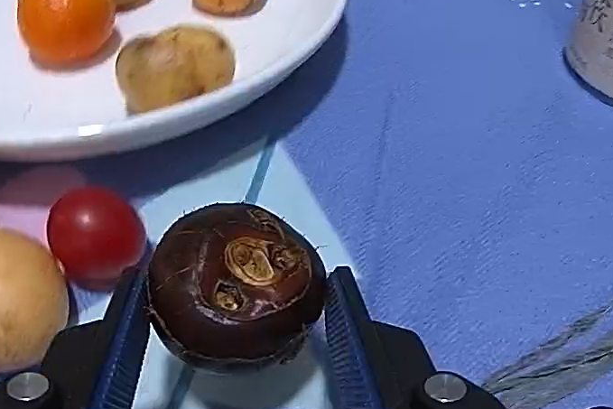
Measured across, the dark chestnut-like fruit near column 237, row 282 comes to 3.8 centimetres.
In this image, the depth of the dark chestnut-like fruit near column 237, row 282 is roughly 11.3 centimetres.
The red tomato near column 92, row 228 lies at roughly 16.3 centimetres from the camera.
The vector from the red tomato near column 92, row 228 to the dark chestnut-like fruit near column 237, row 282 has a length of 6.6 centimetres.
